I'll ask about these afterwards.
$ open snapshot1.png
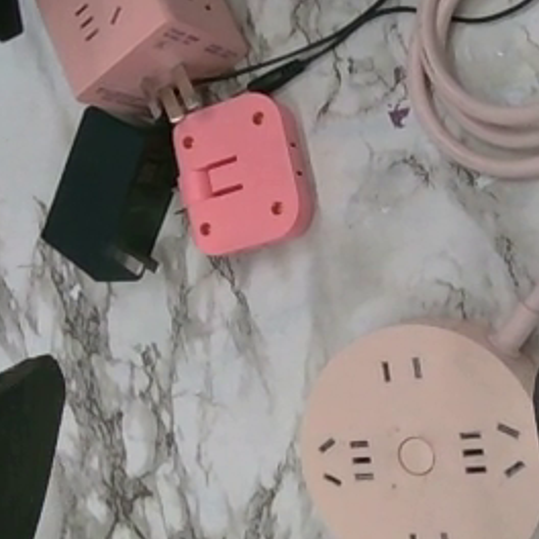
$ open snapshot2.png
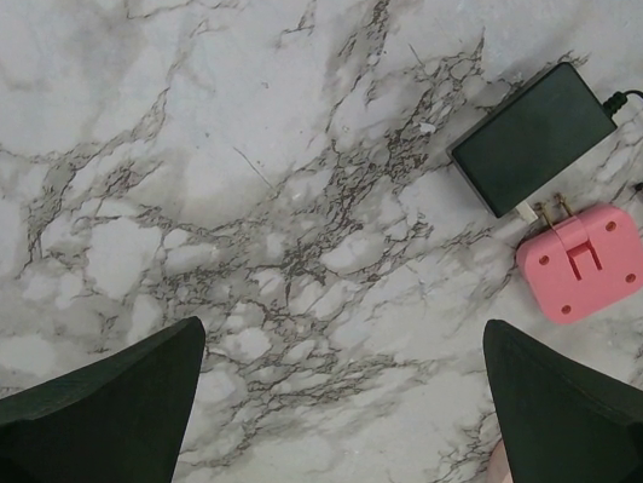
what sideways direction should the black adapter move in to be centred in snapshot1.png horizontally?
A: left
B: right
B
